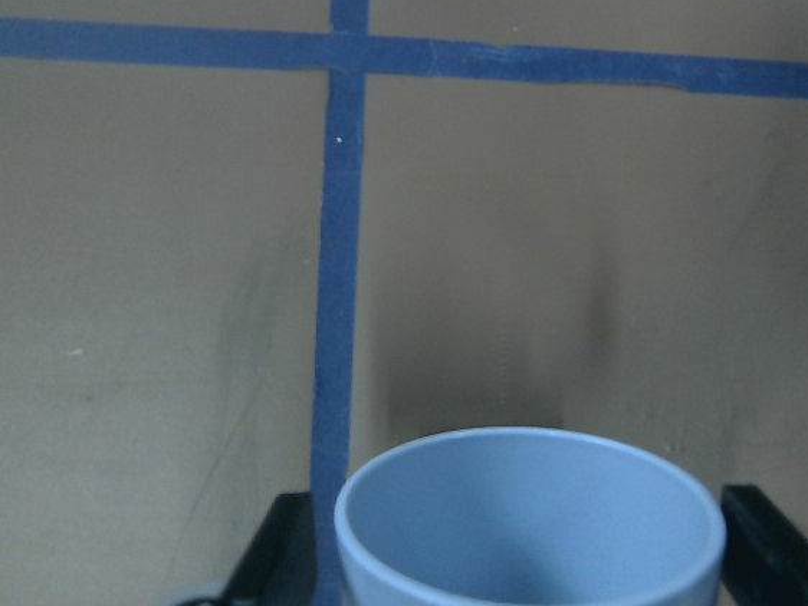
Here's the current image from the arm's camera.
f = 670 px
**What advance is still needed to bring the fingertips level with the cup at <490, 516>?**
about 11 mm

